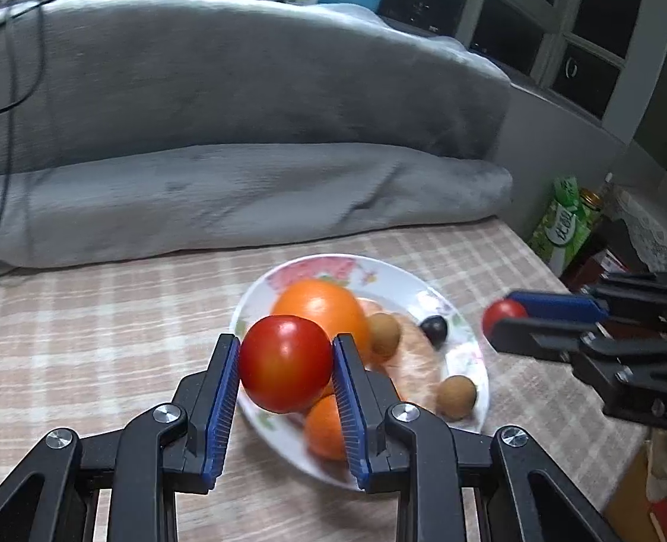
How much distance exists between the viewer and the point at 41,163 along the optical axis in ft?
0.702

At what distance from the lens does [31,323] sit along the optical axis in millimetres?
190

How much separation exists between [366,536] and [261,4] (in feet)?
1.250

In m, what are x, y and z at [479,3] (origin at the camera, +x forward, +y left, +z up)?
(1.079, -0.627, 1.037)

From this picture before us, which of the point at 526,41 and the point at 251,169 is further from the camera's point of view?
the point at 526,41

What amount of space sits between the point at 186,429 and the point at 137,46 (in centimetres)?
26.0

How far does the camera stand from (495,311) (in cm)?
16.9

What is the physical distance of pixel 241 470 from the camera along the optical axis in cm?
18.0

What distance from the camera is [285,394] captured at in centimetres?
10.8

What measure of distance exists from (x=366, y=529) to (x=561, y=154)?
0.749 meters

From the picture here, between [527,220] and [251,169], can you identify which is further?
[527,220]

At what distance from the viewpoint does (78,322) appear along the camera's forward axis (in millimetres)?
208

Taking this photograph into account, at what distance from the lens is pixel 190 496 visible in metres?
0.158

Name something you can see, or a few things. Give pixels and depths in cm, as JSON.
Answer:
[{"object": "larger red tomato", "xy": [286, 363], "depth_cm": 10.8}]

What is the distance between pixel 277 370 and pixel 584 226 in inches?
30.87

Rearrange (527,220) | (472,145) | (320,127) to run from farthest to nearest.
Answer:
(527,220), (472,145), (320,127)

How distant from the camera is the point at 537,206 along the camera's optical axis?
0.707m

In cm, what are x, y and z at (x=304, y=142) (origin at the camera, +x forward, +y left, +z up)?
(33.8, 2.6, 12.4)
